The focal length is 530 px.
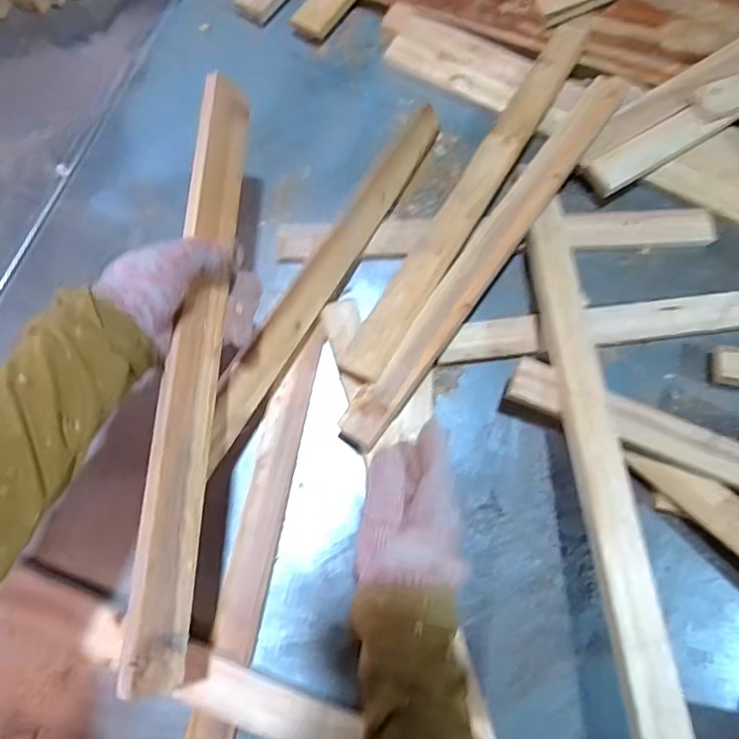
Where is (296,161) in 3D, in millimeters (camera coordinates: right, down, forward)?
(-84, -238, 607)

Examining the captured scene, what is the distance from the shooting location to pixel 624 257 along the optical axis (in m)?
0.61

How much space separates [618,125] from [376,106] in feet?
0.92

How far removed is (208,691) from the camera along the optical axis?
0.43m

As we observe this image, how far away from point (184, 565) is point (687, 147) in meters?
0.67

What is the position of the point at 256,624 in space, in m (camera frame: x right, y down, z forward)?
(-0.102, 0.229, 0.476)

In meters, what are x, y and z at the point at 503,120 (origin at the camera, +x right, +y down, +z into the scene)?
(0.148, -0.274, 0.585)

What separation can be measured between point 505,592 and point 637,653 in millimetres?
136

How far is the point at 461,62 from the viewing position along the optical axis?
2.100 feet

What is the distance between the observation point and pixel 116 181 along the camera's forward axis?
600 millimetres

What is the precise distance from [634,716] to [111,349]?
436mm

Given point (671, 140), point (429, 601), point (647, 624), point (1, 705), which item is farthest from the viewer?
point (671, 140)

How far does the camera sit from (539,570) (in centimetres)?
51.1

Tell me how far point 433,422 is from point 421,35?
0.47 m

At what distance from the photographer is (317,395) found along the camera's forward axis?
0.56 meters

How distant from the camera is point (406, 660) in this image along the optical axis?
0.32 metres

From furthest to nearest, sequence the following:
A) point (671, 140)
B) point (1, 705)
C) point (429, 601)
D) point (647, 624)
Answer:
point (671, 140) > point (1, 705) > point (647, 624) > point (429, 601)

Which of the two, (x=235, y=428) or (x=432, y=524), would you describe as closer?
(x=432, y=524)

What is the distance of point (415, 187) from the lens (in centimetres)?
60.7

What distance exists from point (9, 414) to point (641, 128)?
2.209ft

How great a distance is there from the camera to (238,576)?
18.80 inches

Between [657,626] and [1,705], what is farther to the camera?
[1,705]

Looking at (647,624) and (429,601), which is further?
(647,624)
